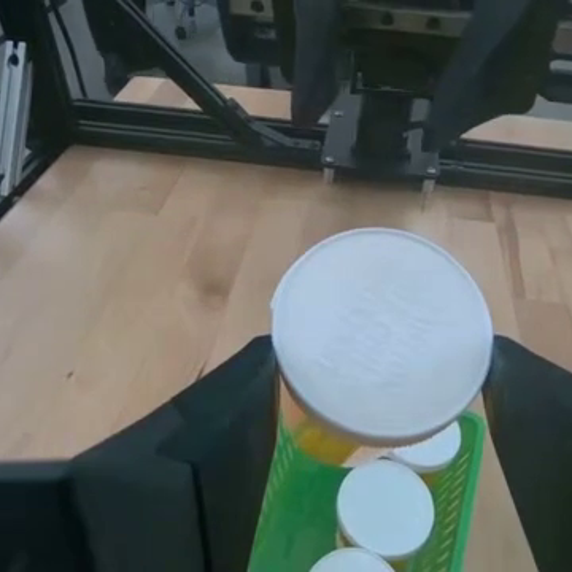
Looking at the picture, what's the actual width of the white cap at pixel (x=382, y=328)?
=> about 1.7 inches
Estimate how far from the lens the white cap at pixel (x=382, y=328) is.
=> about 4.1 inches
